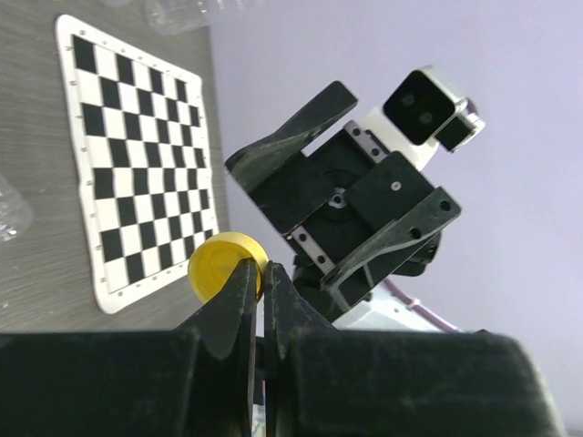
depth of the spot at pixel (208, 277): 14.5 cm
depth gap the spot at pixel (317, 178) vs the spot at pixel (486, 421): 24.1 cm
lens-to-spot at pixel (444, 108) distance: 27.4 cm
far object the spot at pixel (525, 329) vs the spot at pixel (272, 285): The spot at pixel (525, 329)
the spot at pixel (568, 61) distance from viewpoint: 68.3 cm
point-to-point distance the spot at pixel (208, 277)–the spot at pixel (317, 178): 14.5 cm
Euclidean distance the spot at pixel (272, 285) to the spot at pixel (525, 329): 78.7 cm
